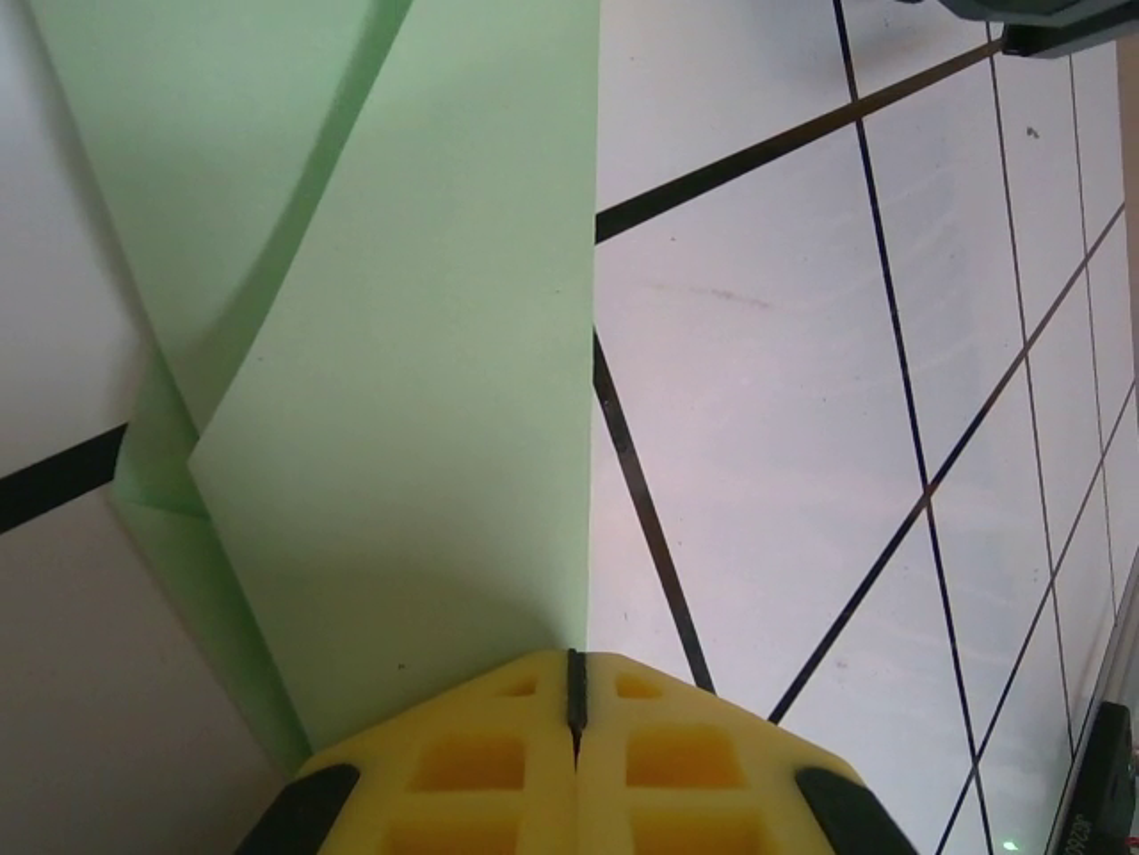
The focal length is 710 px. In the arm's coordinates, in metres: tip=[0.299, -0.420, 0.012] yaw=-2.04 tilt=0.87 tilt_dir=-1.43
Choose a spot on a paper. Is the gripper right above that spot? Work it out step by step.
Paper: at (411, 410)
Spot straight below the gripper: (551, 678)
Error right in the image ≈ -0.023 m
Error up in the image ≈ 0.037 m
Image right, in the arm's axes = (cos(yaw), sin(yaw)) = (cos(-2.04), sin(-2.04)) = (-0.452, -0.892)
Image up, in the arm's axes = (-sin(yaw), cos(yaw)) = (0.892, -0.452)
Move = error right × image right + error up × image up = -0.023 × (-0.452, -0.892) + 0.037 × (0.892, -0.452) = (0.043, 0.004) m
Goal = tip + move = (0.299, -0.420) + (0.043, 0.004) = (0.342, -0.416) m
Distance to move = √(0.043² + 0.004²) = 0.043 m
Lined up (within 0.02 m)? 0.043 ≥ 0.02, so no
